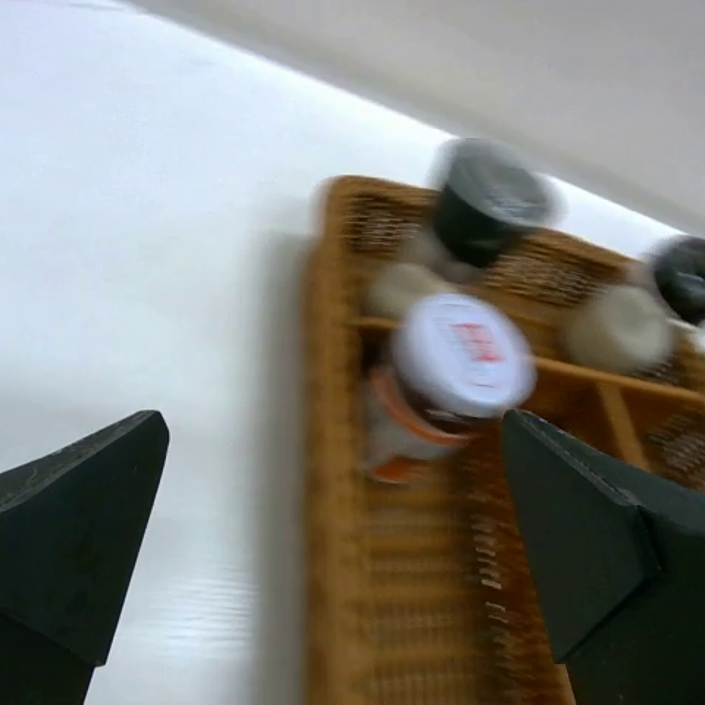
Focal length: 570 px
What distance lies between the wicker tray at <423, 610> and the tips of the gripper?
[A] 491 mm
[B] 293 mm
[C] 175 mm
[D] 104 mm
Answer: [C] 175 mm
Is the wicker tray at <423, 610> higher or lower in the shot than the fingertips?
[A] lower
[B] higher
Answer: [A] lower
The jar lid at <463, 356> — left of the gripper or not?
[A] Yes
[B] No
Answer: [B] No
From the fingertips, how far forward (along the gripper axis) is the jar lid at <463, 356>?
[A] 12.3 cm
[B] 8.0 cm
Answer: [B] 8.0 cm
